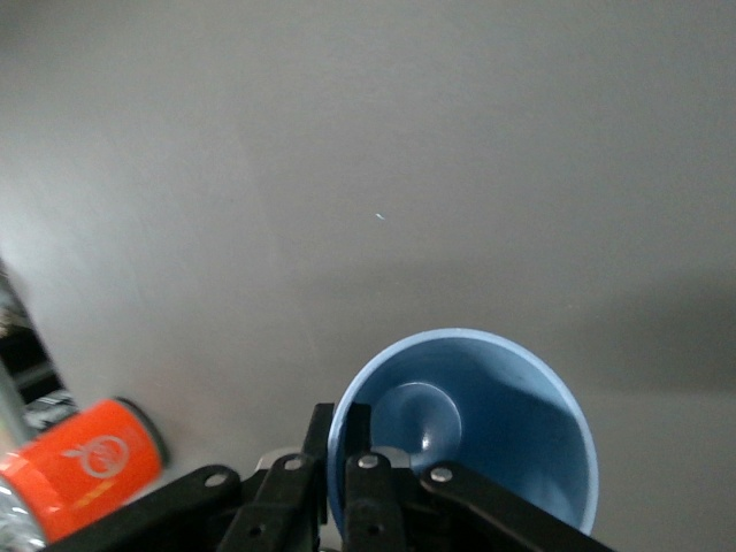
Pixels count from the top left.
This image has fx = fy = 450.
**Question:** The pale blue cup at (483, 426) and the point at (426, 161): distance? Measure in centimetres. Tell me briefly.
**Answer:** About 23.6 centimeters.

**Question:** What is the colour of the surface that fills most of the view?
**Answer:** The surface is grey.

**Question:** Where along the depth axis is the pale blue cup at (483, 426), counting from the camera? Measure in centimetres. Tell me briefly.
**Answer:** About 18.8 centimeters.

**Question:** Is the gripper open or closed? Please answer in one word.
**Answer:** Closed

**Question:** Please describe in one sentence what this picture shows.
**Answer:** A black gripper is positioned at the rim of a blue cup on a plain grey surface, with an orange cylindrical container lying to the left.

